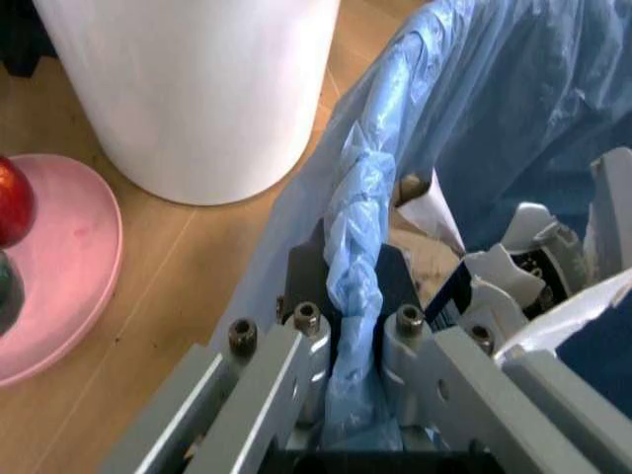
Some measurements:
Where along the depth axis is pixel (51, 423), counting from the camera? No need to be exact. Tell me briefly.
Pixel (51, 423) has a depth from the camera of 329 mm.
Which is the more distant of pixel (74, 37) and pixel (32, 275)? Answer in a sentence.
In terms of distance to the camera, between pixel (74, 37) and pixel (32, 275) the larger belongs to pixel (32, 275).
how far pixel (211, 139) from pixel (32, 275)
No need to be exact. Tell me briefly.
The 3D distance between pixel (211, 139) and pixel (32, 275) comes to 237 mm.
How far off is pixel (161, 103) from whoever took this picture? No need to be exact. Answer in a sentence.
In this image, the depth of pixel (161, 103) is roughly 331 mm.
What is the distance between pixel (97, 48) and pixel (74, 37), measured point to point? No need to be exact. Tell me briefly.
The 3D distance between pixel (97, 48) and pixel (74, 37) comes to 24 mm.
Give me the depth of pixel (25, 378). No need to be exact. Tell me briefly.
The distance from the camera to pixel (25, 378) is 338 mm.
